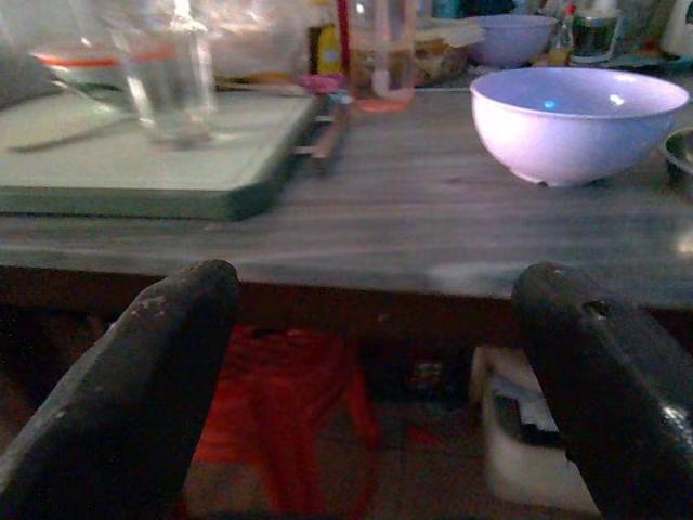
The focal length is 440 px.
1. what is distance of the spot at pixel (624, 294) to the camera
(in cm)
approximately 21.5 cm
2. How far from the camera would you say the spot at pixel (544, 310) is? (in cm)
approximately 8.7 cm
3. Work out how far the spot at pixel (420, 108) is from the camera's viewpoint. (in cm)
approximately 46.1 cm
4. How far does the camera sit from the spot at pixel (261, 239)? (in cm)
approximately 26.9 cm
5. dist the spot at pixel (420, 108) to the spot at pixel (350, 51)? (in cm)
approximately 10.8 cm
